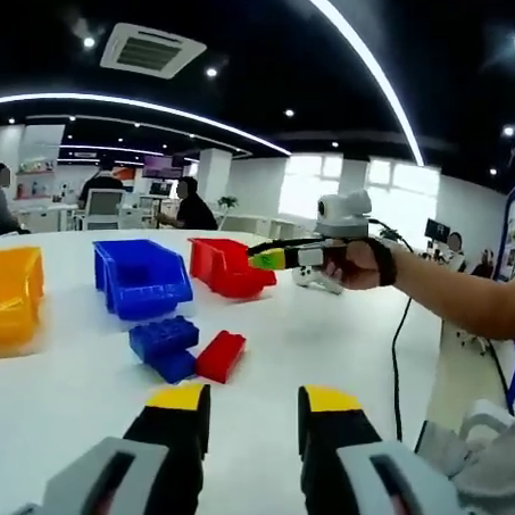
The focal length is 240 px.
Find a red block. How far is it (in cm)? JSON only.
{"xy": [221, 355], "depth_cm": 22.6}
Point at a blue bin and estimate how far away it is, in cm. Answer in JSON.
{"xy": [142, 277], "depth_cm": 40.9}
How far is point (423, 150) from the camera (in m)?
2.846
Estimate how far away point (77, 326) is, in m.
0.244
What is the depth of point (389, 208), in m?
3.780
